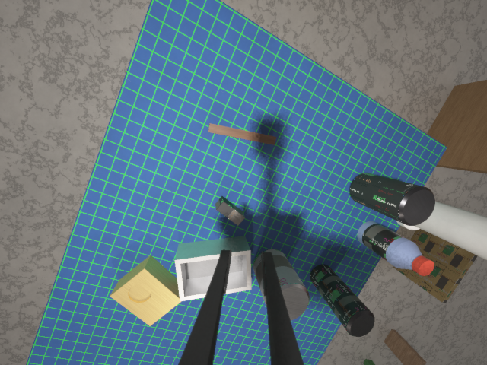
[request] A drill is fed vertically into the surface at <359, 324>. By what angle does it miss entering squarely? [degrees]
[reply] about 0 degrees
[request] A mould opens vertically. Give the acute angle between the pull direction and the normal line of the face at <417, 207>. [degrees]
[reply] about 0 degrees
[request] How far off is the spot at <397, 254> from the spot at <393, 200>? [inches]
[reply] about 4.6 in
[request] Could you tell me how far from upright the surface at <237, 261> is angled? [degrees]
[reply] about 90 degrees
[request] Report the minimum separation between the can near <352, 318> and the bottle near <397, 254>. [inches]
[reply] about 3.5 in
